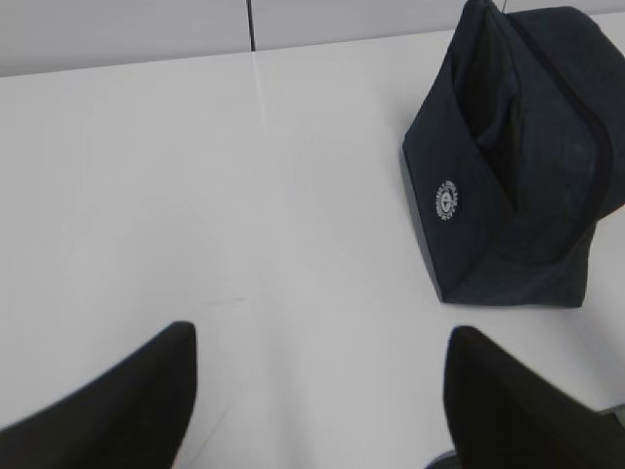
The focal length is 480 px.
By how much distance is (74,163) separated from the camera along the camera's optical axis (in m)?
0.54

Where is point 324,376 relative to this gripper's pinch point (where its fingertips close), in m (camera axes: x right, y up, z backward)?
(0.007, -0.090, -0.252)

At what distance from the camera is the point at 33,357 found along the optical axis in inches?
14.93

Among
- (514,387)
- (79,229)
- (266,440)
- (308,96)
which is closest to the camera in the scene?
(514,387)

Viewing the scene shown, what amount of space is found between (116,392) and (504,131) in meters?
0.32

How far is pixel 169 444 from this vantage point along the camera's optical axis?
0.331 feet

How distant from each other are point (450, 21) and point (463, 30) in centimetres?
39.3

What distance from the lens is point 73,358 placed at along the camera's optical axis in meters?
0.38

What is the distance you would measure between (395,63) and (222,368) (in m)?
0.51

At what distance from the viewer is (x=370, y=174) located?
0.53 meters

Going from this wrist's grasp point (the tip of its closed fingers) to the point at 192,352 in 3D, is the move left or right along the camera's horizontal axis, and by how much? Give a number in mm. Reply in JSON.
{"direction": "left", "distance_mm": 31}

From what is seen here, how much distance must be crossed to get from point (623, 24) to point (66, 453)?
97.6 centimetres

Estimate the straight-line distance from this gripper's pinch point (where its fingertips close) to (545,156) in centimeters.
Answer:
25.1

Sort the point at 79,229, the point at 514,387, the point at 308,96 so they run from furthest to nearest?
the point at 308,96 > the point at 79,229 > the point at 514,387

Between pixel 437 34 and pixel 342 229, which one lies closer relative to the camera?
pixel 342 229

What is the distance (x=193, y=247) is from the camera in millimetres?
458

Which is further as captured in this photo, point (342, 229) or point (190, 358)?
point (342, 229)

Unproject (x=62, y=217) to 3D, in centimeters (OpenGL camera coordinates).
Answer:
(-24.9, 0.1, -48.2)

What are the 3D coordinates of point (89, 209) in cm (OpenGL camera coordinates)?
(-22.6, 0.9, -49.0)

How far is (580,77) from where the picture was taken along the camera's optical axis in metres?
0.34

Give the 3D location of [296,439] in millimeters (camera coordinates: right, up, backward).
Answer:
(-11, -155, -341)

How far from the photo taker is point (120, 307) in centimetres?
41.2

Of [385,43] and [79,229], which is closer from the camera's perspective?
[79,229]

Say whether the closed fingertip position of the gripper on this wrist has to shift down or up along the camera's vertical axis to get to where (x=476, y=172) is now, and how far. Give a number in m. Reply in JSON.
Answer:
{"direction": "up", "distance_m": 0.068}

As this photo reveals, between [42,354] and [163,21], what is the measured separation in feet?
1.56

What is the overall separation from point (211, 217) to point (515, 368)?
416 millimetres

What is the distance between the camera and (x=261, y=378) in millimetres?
371
